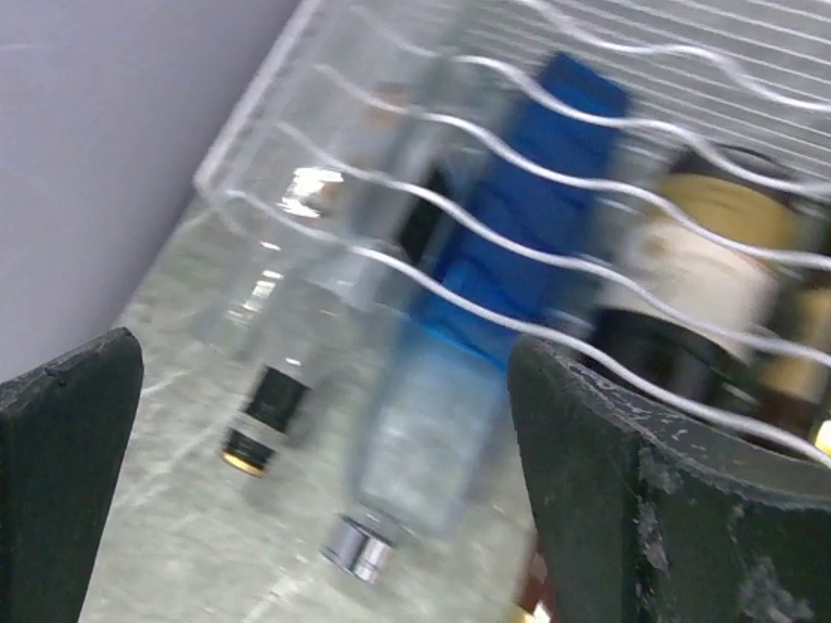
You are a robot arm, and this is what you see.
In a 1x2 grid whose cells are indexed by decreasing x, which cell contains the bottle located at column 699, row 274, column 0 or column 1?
column 0
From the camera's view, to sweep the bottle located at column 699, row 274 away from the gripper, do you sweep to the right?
yes
